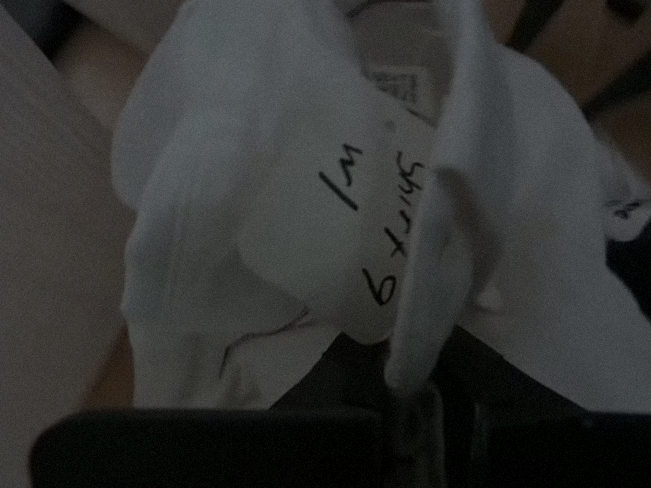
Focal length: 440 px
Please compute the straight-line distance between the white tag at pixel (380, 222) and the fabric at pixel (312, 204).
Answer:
1.6 centimetres.
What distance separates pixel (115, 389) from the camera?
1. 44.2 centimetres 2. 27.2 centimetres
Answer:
2
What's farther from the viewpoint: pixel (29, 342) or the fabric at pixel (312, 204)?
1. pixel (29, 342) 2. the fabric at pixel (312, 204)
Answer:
1
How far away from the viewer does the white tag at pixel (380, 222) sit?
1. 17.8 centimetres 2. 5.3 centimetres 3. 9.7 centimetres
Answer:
3
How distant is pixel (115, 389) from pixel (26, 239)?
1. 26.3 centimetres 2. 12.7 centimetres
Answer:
2
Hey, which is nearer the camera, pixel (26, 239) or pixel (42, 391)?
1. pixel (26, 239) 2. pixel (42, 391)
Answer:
1
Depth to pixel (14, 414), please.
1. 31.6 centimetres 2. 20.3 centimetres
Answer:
2
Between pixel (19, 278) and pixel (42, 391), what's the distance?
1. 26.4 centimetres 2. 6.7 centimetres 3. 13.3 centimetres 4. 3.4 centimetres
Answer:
2
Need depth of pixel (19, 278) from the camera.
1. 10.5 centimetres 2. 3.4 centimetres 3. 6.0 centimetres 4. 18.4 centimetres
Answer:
4
